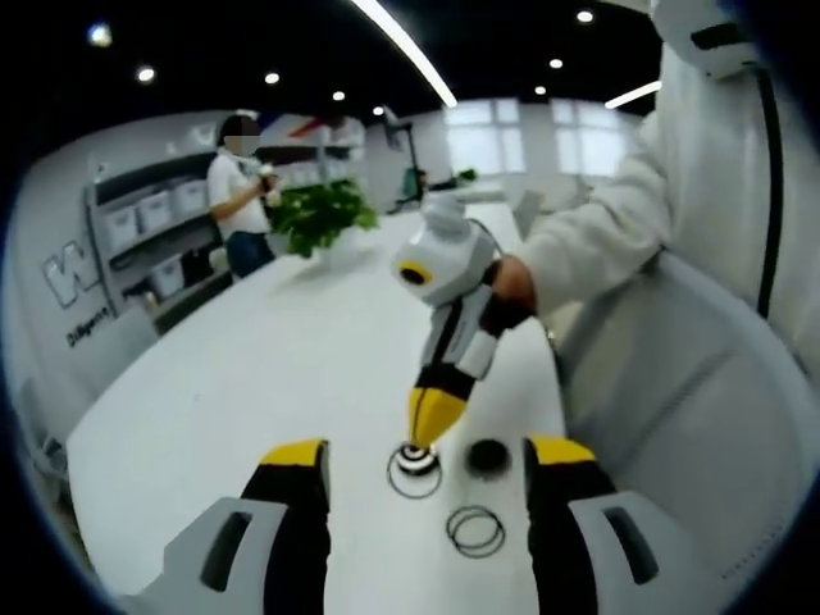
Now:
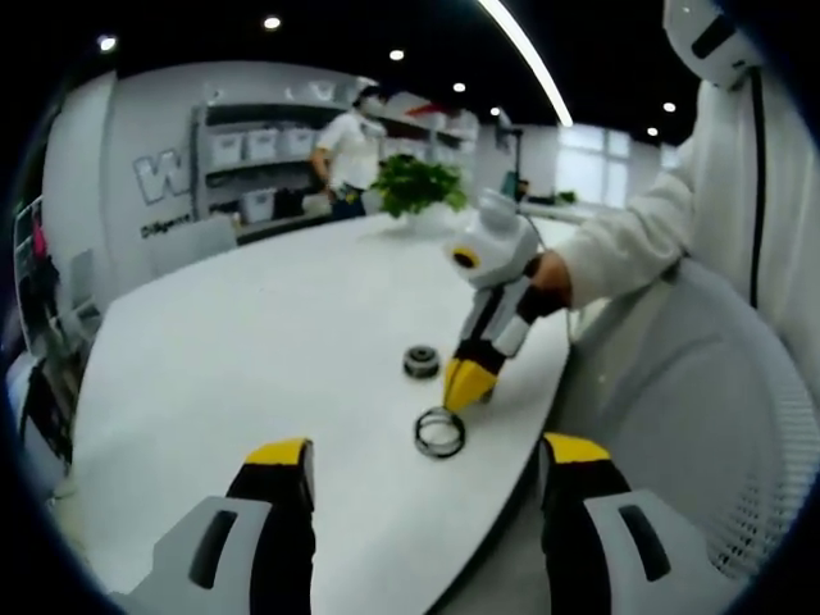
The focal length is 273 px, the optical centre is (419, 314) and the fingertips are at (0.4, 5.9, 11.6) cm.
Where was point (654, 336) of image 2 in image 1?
[646, 343]
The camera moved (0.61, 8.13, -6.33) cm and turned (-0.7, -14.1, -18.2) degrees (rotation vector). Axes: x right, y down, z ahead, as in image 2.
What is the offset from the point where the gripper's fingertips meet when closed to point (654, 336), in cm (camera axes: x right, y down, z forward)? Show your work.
In image 1: (646, 343)
Lens distortion: too large to triangulate
Depth by eye ≈ 19.8 cm
Right of the camera ≈ 23.6 cm
Down from the camera ≈ 2.2 cm
Offset = (right, down, depth) - fingertips = (23.6, 2.2, 19.8) - (0.4, 5.9, 11.6) = (23.2, -3.7, 8.2) cm
Between the fingers? no
